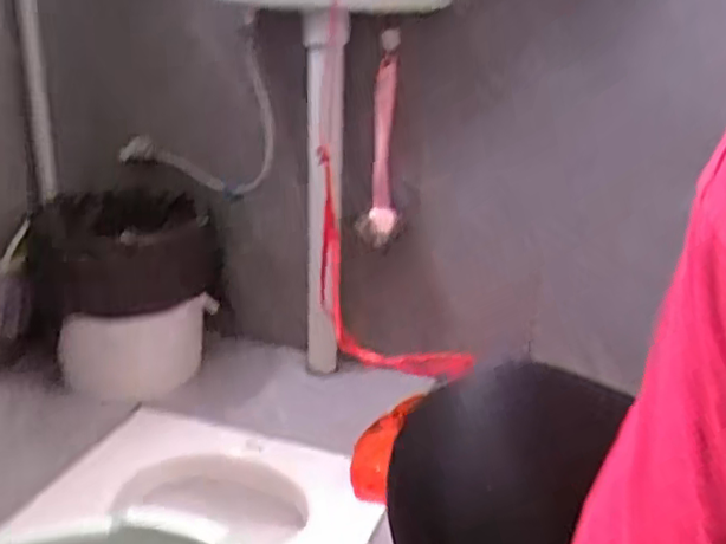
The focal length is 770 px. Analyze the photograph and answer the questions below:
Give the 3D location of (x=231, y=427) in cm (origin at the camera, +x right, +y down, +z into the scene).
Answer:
(-19.2, 22.6, 112.1)

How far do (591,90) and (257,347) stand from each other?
69.4cm

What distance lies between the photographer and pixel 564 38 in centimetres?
109.2

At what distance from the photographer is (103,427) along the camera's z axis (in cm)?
118.9

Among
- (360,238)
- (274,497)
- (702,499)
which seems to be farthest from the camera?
(360,238)

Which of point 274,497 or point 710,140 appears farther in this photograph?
point 710,140

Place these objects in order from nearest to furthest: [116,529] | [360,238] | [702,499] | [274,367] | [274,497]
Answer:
[702,499]
[116,529]
[274,497]
[360,238]
[274,367]

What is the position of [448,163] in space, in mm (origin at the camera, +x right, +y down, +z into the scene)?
(128, -162, 1154)

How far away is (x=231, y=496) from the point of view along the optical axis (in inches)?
40.97

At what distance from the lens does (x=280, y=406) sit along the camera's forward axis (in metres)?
1.181

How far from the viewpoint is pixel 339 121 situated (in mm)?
1096

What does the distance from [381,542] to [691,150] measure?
786 millimetres

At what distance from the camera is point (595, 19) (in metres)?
1.096

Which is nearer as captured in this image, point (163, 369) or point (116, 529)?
point (116, 529)

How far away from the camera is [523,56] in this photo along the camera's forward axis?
1.079m

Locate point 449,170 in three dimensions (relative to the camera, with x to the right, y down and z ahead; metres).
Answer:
(0.131, -0.152, 1.161)

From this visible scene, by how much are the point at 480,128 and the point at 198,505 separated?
2.166 ft

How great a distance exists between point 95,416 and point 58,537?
21.73 inches

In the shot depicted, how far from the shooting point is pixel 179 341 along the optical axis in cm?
119.9

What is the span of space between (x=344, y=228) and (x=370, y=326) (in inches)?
6.83

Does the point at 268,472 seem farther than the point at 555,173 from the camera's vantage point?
No

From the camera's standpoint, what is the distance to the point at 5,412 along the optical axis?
3.627ft

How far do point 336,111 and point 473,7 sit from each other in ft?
0.770
